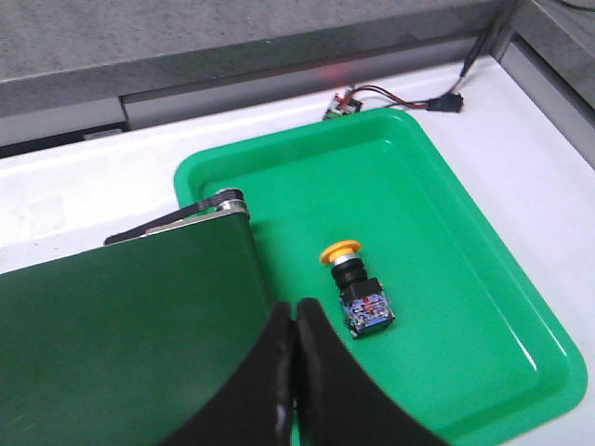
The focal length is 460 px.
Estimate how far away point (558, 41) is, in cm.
49.7
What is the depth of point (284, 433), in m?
0.06
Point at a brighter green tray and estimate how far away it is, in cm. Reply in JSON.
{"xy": [476, 357], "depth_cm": 37.0}
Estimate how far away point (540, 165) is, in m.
0.49
